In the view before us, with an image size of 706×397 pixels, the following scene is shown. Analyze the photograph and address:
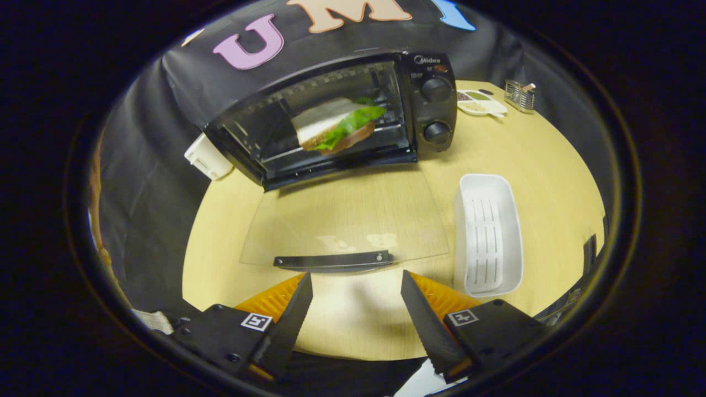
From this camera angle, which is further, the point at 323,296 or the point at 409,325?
the point at 323,296

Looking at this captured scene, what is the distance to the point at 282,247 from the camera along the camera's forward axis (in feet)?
0.84

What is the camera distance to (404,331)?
152 mm

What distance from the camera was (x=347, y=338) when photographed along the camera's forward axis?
0.525 ft

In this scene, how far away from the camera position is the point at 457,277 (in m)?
0.16

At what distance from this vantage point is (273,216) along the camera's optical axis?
0.29 m

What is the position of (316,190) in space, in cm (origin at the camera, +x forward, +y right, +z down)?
(30.0, -6.9, -3.0)

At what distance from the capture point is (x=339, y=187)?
11.43 inches

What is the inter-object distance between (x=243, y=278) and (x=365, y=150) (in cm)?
31.8

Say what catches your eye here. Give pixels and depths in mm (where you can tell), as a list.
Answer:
- metal holder (520, 95)
- small condiment dish (479, 103): 317 mm
- white box (207, 157): 368 mm
- black toaster oven (430, 104): 168 mm
- sandwich (336, 126): 198 mm
- wooden table (551, 165)

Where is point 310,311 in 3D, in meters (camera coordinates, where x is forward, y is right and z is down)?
(0.191, -0.061, 0.157)

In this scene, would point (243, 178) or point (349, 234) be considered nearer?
point (349, 234)

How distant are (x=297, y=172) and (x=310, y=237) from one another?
0.419ft

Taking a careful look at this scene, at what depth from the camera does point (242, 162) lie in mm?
249

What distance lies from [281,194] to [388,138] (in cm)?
22.2

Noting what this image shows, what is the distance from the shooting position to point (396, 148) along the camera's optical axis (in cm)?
25.4

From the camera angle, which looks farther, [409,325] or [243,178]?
[243,178]

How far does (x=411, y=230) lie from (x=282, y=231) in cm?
19.8
